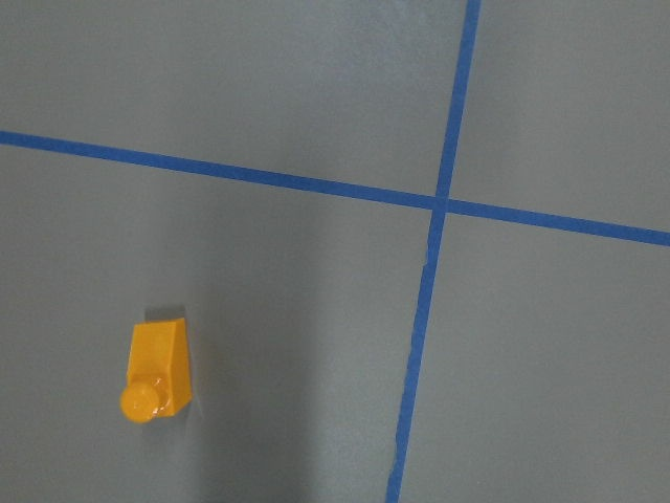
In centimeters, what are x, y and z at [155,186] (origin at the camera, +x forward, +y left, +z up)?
(37.3, 13.9, 4.9)

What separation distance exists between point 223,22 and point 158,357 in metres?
0.25

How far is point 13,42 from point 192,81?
0.15m

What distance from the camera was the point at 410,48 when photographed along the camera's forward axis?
0.36 meters

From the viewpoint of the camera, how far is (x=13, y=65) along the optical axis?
37.6 centimetres

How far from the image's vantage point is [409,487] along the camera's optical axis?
1.209ft

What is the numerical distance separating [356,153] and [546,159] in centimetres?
14.2

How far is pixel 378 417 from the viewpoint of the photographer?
1.209 ft

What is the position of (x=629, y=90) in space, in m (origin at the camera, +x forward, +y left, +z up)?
(0.359, -0.218, 0.118)

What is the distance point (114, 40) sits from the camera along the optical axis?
37.3cm

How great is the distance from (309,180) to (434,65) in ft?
0.42

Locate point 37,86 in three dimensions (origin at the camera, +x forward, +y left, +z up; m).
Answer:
(0.375, 0.233, 0.127)

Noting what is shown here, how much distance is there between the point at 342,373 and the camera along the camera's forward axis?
1.211ft

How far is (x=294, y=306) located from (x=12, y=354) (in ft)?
0.74

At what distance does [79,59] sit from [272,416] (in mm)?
314

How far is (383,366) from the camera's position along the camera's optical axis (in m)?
0.37

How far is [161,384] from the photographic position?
13.17 inches

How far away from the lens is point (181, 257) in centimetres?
37.3
